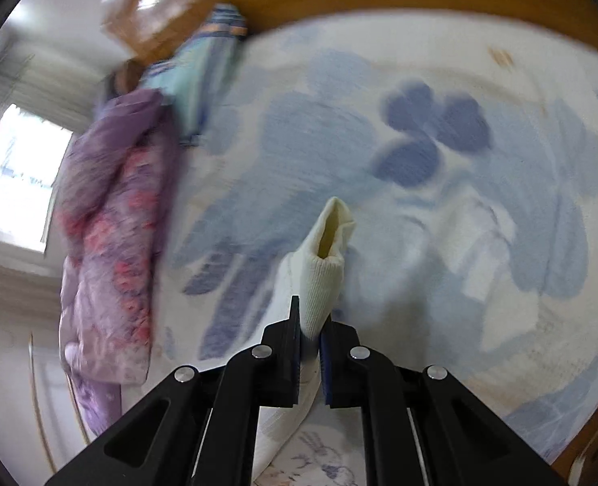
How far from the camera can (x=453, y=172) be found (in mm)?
230

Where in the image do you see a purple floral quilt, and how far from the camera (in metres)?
(112, 241), 0.448 metres

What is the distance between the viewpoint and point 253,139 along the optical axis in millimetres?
422

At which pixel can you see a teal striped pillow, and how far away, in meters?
(201, 72), 0.480 meters

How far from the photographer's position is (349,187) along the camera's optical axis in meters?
0.301

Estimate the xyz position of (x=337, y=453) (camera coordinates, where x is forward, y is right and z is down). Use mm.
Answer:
(241, 49, 278)

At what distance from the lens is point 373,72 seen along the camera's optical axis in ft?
0.987

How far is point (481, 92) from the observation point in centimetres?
20.9

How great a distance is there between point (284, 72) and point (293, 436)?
2.041 ft

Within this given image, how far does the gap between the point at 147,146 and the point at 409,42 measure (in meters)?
0.593

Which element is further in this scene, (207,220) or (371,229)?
(207,220)

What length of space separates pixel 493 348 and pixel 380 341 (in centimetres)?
12.7

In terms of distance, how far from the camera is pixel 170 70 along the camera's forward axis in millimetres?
588

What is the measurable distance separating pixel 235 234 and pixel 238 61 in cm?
47.6

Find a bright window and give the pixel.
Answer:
(19, 172)

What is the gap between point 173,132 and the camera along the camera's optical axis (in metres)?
0.556

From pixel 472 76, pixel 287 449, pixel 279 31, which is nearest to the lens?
pixel 472 76

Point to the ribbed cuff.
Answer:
[327, 257]

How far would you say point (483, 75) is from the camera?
20.5 centimetres

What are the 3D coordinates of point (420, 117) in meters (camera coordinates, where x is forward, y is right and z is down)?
(0.256, 0.150, -0.156)

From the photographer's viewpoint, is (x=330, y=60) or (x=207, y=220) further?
(x=207, y=220)
